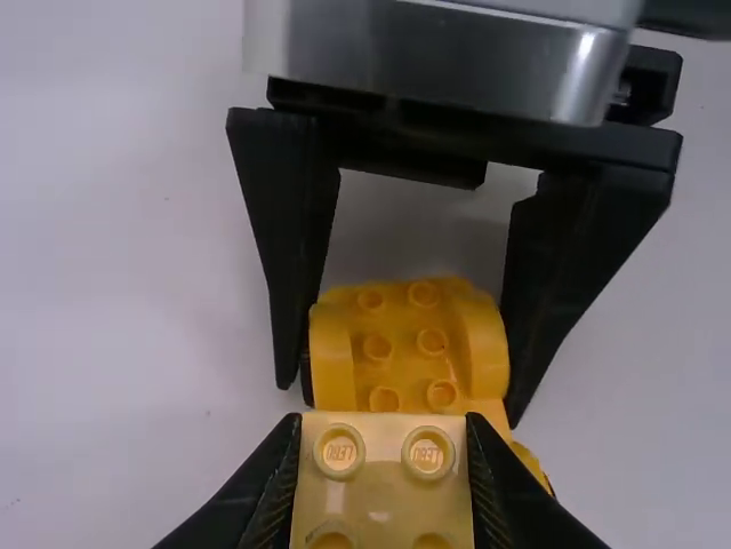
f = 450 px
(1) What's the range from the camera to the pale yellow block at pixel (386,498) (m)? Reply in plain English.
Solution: The pale yellow block at pixel (386,498) sits 0.086 m from the camera.
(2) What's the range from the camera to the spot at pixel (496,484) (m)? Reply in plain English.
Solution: The spot at pixel (496,484) sits 0.065 m from the camera.
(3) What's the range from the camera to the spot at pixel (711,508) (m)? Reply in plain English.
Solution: The spot at pixel (711,508) sits 0.137 m from the camera.
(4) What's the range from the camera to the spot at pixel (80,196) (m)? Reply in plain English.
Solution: The spot at pixel (80,196) sits 0.182 m from the camera.
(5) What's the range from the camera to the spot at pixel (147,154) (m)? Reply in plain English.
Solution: The spot at pixel (147,154) sits 0.194 m from the camera.
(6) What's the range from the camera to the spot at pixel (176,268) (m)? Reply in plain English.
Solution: The spot at pixel (176,268) sits 0.168 m from the camera.
